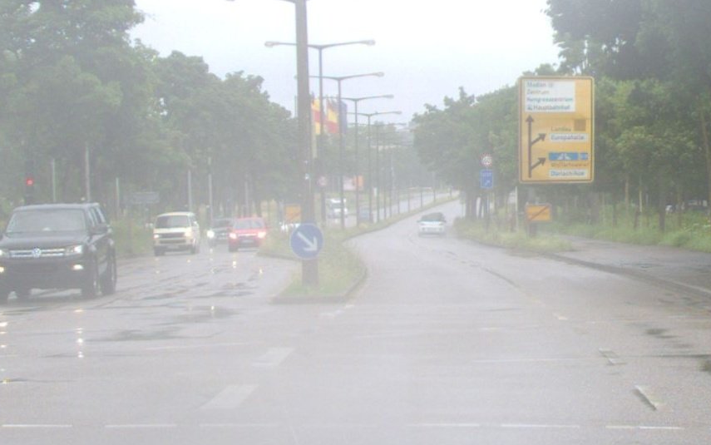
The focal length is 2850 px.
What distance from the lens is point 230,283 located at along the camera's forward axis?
155ft

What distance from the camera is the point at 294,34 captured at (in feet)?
157

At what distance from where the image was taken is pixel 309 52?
47424mm

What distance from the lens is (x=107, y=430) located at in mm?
19374

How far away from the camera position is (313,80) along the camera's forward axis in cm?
4774
